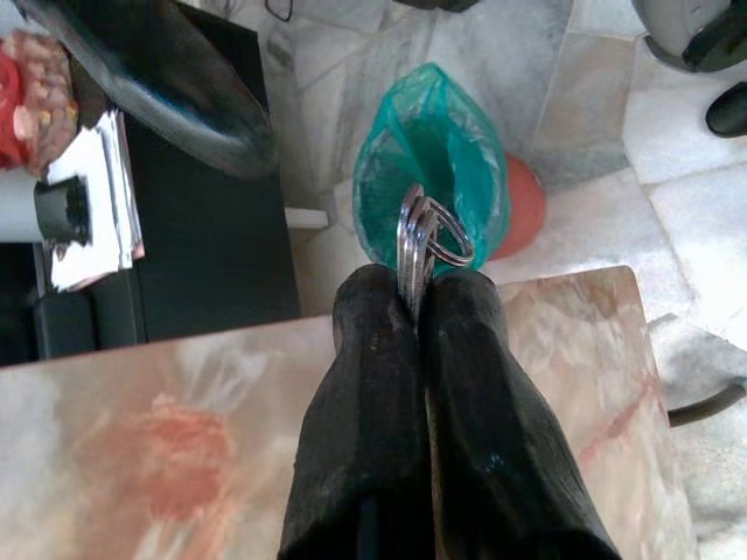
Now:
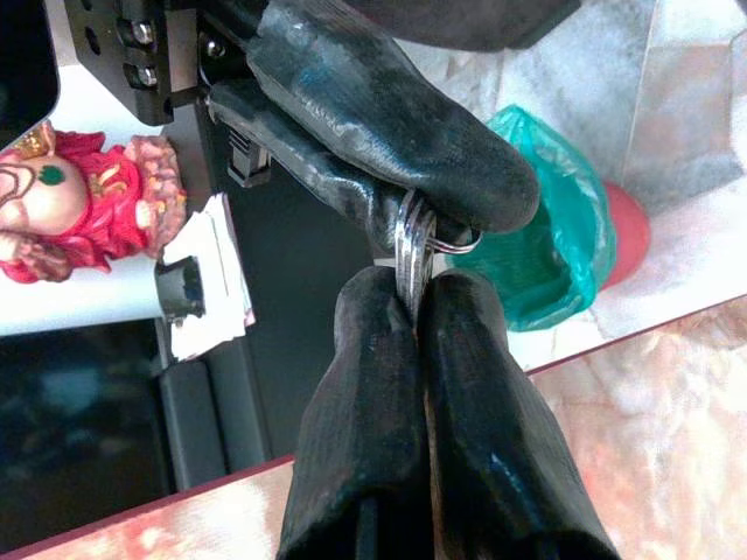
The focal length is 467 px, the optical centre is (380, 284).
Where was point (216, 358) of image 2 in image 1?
[101, 293]
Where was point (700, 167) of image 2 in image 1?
[595, 154]
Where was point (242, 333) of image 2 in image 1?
[129, 265]
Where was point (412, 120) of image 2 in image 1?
moved
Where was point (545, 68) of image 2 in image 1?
[474, 36]
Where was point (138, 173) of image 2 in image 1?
[18, 74]
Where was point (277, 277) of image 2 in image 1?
[175, 210]
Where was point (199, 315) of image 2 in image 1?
[83, 243]
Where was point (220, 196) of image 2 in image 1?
[114, 112]
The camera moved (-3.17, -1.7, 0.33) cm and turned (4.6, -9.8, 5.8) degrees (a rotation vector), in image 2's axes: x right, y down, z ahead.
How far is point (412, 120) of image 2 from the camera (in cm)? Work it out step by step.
Same point in image 1: it moved, so can't triangulate
Depth by eye ≈ 8.3 cm
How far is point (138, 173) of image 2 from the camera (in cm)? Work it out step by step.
Same point in image 1: (18, 74)
Lens distortion: too large to triangulate
Depth by eye ≈ 94.0 cm
